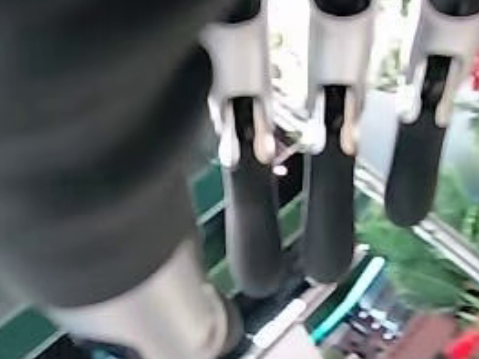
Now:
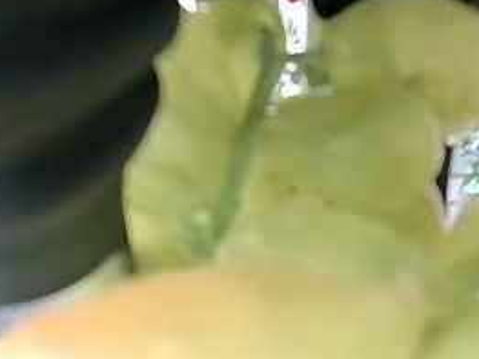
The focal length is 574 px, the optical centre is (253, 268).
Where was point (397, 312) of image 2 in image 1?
out of view
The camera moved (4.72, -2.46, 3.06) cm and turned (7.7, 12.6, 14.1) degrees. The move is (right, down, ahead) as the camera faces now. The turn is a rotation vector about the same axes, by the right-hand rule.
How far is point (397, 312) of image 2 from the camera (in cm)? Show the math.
In image 1: out of view, so can't triangulate
Depth ≈ 7.0 cm
